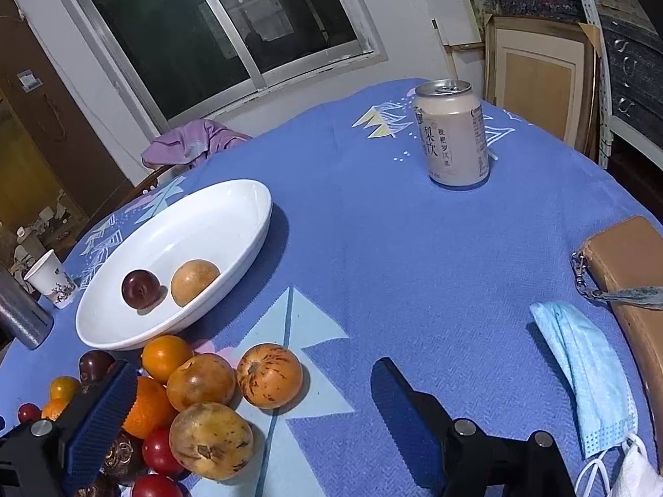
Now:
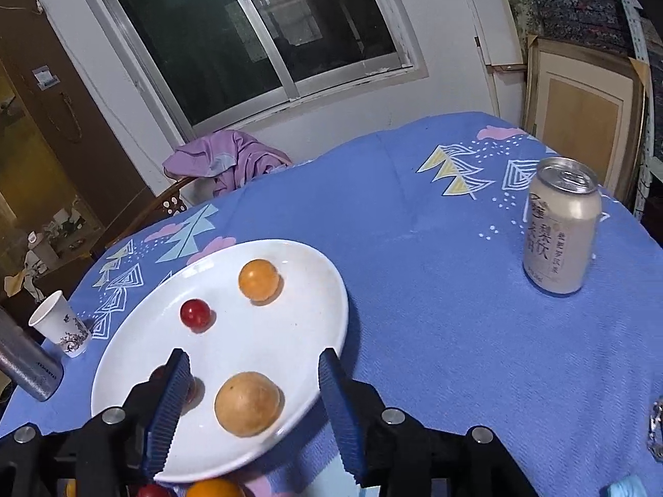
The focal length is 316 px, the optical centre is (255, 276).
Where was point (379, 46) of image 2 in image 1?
[343, 35]
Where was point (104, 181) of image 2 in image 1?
[87, 176]
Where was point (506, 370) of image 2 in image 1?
[409, 239]
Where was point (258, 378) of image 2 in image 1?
[202, 261]
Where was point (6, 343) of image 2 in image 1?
[4, 293]
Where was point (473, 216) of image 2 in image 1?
[390, 148]
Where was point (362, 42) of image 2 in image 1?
[327, 32]
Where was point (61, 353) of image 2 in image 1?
[52, 305]
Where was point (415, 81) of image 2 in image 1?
[375, 65]
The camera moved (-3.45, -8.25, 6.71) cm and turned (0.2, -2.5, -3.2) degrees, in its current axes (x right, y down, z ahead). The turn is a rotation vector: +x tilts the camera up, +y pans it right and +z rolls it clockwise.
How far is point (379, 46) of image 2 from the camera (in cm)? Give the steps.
In image 1: (343, 35)
Lens distortion: too large to triangulate
Estimated depth ≈ 100.4 cm
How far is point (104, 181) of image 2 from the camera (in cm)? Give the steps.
In image 1: (87, 176)
Lens distortion: too large to triangulate
Estimated depth ≈ 119.0 cm
